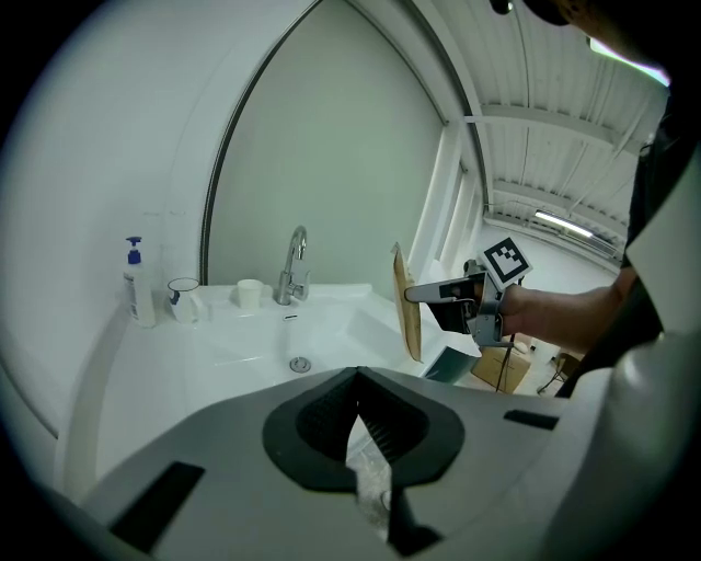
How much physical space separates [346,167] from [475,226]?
3280mm

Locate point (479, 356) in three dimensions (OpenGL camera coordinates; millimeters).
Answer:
(775, -458, -814)

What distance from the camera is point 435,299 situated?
0.763ft

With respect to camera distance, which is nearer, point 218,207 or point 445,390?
point 445,390

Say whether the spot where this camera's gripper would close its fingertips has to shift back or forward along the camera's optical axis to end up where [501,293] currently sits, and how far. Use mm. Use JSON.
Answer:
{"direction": "forward", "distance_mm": 63}

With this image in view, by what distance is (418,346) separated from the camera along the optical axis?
251 millimetres

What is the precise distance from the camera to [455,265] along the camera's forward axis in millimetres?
2908

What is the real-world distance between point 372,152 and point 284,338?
3.467ft

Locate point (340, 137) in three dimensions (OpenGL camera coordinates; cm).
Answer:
(-5.9, 71.2, -66.2)

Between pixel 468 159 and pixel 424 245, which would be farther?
pixel 468 159

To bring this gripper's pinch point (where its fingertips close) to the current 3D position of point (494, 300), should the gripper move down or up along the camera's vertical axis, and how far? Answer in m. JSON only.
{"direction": "up", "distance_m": 0.029}

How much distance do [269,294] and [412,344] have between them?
47.5 cm

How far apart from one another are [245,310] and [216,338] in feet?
0.363

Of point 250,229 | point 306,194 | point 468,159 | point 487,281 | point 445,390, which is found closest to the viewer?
point 445,390

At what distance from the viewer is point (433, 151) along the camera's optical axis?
4.173 feet

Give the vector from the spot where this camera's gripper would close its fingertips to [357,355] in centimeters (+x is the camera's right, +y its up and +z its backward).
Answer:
(1.2, -22.1, -47.4)

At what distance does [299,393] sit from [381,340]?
22.65 inches

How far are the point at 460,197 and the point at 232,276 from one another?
2874 millimetres

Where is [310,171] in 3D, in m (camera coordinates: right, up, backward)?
(-0.184, 0.490, -0.643)

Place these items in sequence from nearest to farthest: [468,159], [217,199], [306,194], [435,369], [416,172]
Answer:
[217,199]
[306,194]
[435,369]
[416,172]
[468,159]

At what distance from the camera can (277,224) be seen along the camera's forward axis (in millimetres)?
638

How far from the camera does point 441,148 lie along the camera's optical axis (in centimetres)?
130.0

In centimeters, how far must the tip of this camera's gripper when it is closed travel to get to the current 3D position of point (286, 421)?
6.8

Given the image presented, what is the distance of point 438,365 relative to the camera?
0.931 metres

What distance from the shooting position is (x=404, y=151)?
1.007 meters

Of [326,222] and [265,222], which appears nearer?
[265,222]

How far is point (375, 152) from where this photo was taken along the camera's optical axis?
2.752 ft
